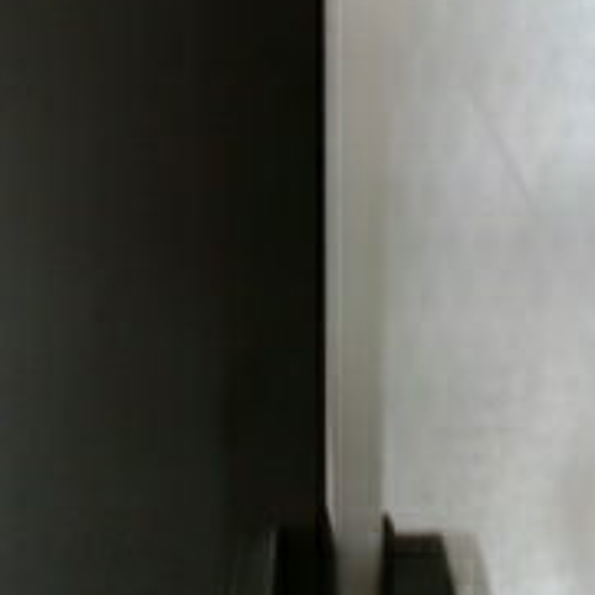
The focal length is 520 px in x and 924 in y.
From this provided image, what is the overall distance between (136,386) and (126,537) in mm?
22

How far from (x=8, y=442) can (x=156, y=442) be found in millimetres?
34

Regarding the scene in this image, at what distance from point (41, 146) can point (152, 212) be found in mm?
24

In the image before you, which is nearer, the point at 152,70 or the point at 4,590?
the point at 152,70

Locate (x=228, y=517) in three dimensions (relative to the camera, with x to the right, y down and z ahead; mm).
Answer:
(-16, 29, 122)

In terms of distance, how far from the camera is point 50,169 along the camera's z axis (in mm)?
110

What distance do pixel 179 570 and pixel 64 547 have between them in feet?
0.089

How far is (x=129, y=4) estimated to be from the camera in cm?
10.4

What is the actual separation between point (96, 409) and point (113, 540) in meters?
0.019

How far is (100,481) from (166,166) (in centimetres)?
4.5

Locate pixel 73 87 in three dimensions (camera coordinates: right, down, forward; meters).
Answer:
(-0.045, -0.024, 0.107)

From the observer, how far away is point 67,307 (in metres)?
0.116

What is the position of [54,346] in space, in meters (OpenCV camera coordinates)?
(-0.053, 0.006, 0.117)

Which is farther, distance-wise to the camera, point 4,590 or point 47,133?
point 4,590

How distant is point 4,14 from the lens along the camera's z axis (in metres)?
0.105

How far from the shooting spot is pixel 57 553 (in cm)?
12.7

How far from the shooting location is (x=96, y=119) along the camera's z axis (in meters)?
0.108

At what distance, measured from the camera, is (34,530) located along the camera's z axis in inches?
4.96

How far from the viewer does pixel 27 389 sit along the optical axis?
0.392ft

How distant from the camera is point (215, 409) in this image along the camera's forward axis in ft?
0.387
